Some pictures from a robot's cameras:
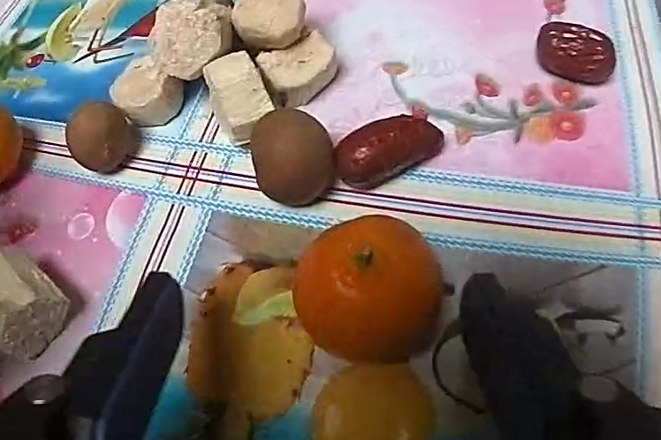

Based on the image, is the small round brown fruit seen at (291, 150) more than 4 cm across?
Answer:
nope
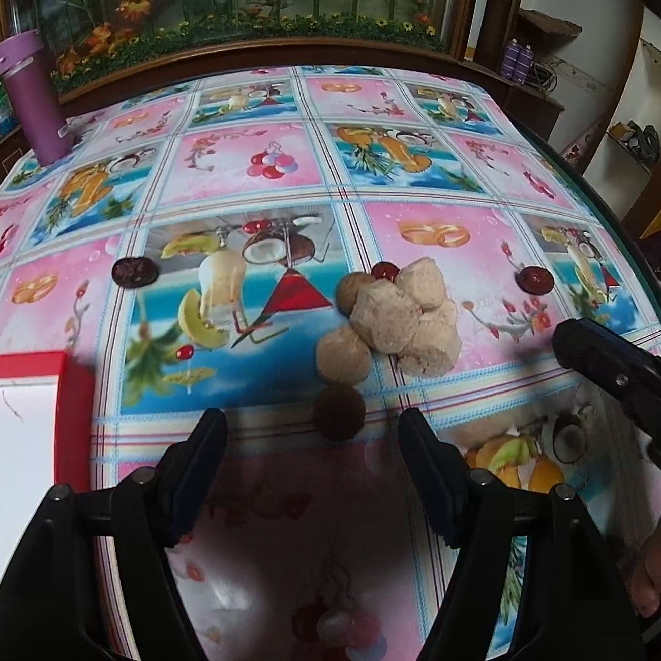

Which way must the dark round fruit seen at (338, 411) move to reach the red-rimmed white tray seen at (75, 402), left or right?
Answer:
left
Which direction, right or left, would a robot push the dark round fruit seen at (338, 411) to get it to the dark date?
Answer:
left
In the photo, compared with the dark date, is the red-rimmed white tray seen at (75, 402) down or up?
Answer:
down
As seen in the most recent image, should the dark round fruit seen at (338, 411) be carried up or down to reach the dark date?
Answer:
up
